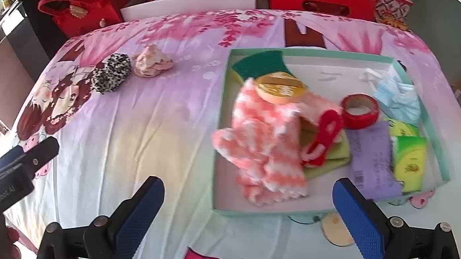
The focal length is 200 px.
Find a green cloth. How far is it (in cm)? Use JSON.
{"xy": [260, 62], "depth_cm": 26.7}
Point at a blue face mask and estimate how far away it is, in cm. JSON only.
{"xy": [398, 97], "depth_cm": 20.1}
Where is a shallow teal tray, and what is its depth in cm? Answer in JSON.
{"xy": [227, 183], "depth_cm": 20.7}
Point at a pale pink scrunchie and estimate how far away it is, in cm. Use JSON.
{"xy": [152, 65], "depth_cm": 28.6}
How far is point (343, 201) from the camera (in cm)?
9.0
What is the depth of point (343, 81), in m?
0.285
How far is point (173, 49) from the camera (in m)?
0.357
